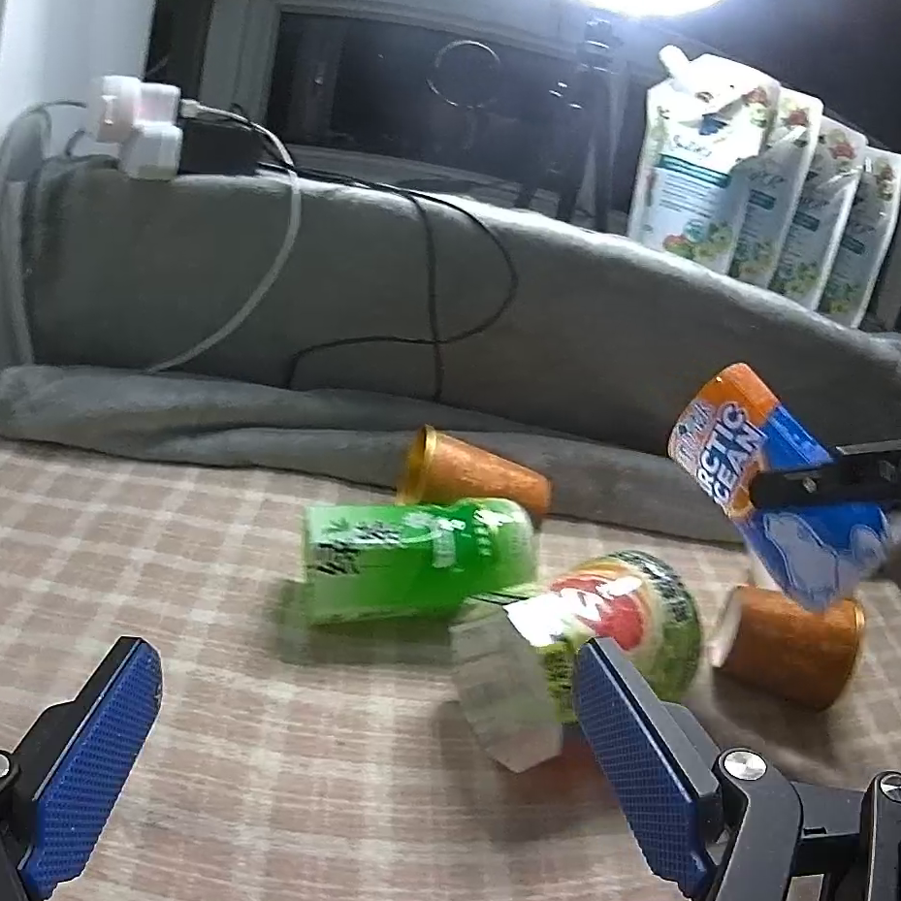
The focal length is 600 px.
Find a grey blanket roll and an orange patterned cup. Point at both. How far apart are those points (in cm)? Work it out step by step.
Grey blanket roll: at (279, 408), depth ≈ 41.5 cm
Orange patterned cup: at (468, 471), depth ≈ 35.0 cm
Offset across the image ≈ 13.0 cm
Depth offset = 41.5 - 35.0 = 6.5 cm
Distance = √(offset across the image² + depth offset²) = √(13.0² + 6.5²) = 14.5 cm
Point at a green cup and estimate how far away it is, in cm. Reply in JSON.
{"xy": [416, 560], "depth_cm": 28.7}
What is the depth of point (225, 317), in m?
0.418
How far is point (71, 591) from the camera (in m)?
0.292
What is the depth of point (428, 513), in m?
0.305
